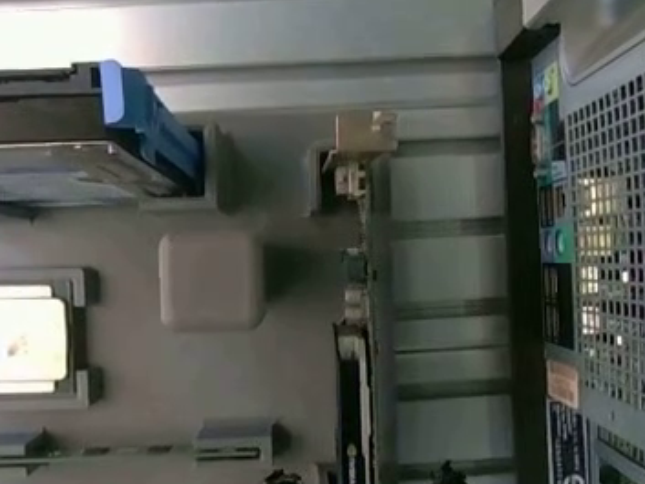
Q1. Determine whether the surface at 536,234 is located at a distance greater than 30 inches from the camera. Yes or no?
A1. No

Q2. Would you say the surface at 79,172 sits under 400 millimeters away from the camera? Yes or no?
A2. Yes

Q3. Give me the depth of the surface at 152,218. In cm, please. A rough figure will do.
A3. 34 centimeters

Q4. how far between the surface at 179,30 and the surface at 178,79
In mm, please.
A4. 24 millimeters

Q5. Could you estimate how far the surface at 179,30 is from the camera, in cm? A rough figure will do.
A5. 35 centimeters

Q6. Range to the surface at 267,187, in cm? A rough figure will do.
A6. 35 centimeters

